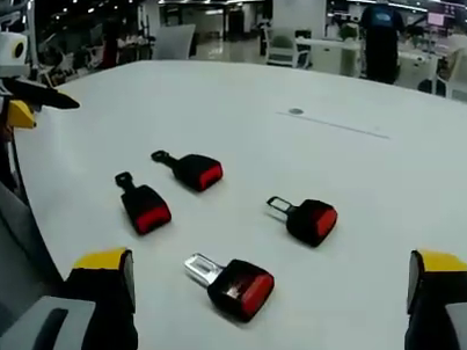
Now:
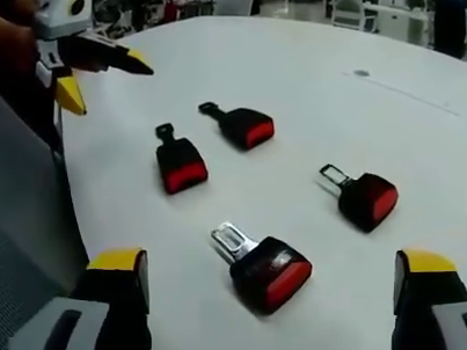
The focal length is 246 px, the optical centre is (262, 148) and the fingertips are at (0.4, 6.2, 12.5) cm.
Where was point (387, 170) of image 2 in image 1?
[326, 195]
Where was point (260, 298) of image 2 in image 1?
[235, 309]
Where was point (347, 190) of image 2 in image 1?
[292, 215]
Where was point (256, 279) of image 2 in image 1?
[230, 294]
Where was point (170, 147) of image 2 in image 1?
[133, 194]
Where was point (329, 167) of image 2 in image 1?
[275, 198]
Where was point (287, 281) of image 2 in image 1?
[256, 292]
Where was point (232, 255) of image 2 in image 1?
[205, 280]
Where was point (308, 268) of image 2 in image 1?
[271, 280]
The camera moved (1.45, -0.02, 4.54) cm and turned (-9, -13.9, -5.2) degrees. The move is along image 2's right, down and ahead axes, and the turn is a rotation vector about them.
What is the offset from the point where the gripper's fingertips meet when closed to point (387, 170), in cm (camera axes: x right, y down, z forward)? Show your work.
Match in image 1: (326, 195)
Lens distortion: too large to triangulate
Depth by eye ~ 27.6 cm
Right of the camera ~ 15.5 cm
Down from the camera ~ 2.7 cm
From the fingertips = (right, down, depth) - fingertips = (15.5, 2.7, 27.6) - (0.4, 6.2, 12.5) = (15.1, -3.5, 15.1) cm
Would closing now pinch that exact spot? no
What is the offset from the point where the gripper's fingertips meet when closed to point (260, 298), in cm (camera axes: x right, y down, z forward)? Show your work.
Match in image 1: (235, 309)
Lens distortion: too large to triangulate
Depth by eye ~ 15.2 cm
Right of the camera ~ -0.2 cm
Down from the camera ~ 10.7 cm
From the fingertips = (right, down, depth) - fingertips = (-0.2, 10.7, 15.2) - (0.4, 6.2, 12.5) = (-0.6, 4.5, 2.7) cm
Would closing now pinch that exact spot? no
